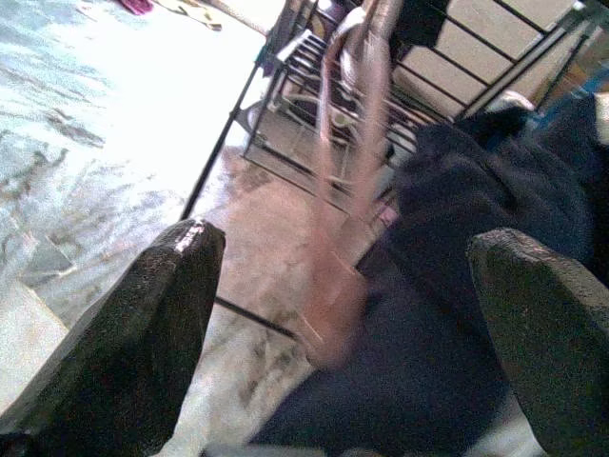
Distance from the spot at (554, 352) to the spot at (30, 100)? [centimetres] Answer: That's roughly 137.3 centimetres.
Can you tell how far the spot at (228, 331) is from the camera? [centimetres] Answer: I'd estimate 89.2 centimetres.
Pick the farther one: the spot at (158, 331) or the spot at (36, 69). Answer: Probably the spot at (36, 69).
